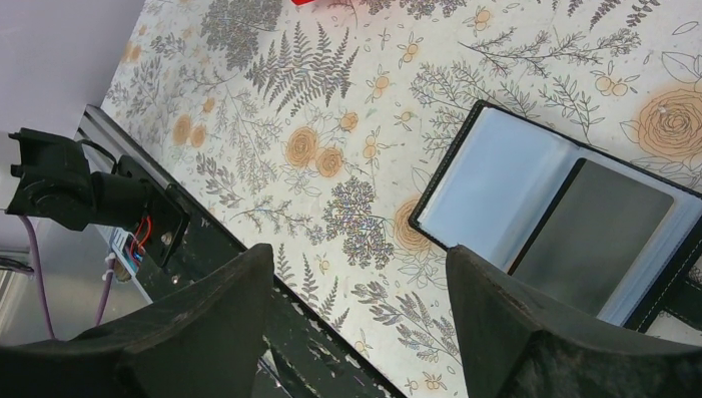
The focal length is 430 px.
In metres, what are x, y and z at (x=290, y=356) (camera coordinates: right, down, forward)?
(-0.051, 0.133, 0.368)

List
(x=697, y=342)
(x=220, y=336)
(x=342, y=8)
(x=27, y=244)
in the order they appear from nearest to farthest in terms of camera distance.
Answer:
(x=220, y=336) < (x=697, y=342) < (x=342, y=8) < (x=27, y=244)

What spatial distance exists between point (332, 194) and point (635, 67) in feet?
0.775

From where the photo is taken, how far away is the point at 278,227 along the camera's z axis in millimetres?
410

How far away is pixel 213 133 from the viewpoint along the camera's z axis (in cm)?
50.2

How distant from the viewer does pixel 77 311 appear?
2.031 feet

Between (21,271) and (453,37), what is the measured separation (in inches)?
31.87

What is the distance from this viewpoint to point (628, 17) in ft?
0.858

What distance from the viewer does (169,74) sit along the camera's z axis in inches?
23.25

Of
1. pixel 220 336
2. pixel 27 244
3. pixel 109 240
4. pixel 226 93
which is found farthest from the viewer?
pixel 27 244

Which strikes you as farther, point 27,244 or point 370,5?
point 27,244

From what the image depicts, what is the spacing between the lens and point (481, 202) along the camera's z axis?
0.285 metres

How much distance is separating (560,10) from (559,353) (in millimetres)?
293

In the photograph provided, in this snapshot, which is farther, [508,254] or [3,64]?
[3,64]

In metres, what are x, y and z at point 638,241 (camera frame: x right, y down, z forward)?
(0.155, 0.023, 0.228)

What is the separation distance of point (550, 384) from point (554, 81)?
26.1cm

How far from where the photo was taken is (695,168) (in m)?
0.228

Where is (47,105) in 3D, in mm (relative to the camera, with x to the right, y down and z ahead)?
(-489, -150, 704)

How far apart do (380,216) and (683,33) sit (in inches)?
8.88

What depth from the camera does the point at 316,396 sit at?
34.4cm

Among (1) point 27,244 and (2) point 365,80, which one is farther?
(1) point 27,244

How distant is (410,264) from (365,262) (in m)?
0.040

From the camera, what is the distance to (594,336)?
68mm
